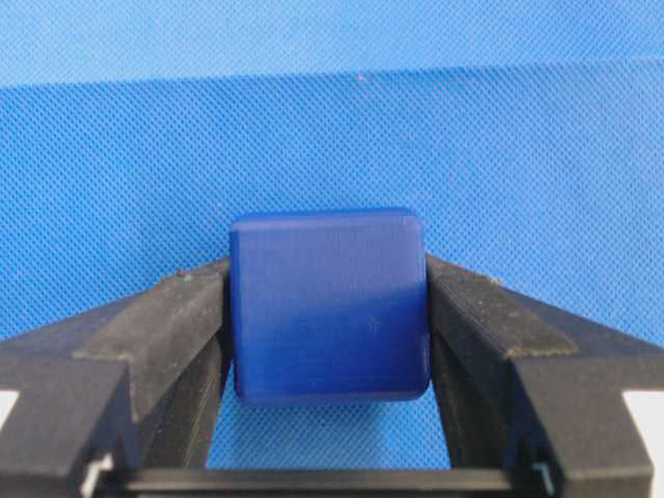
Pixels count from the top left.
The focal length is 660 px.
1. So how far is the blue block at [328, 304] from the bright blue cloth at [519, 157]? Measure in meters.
0.077 meters
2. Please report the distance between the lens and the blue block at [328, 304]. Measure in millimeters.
138 millimeters
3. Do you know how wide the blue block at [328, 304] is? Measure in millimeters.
41 millimeters
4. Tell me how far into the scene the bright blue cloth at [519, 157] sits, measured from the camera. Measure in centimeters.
18.1 centimeters
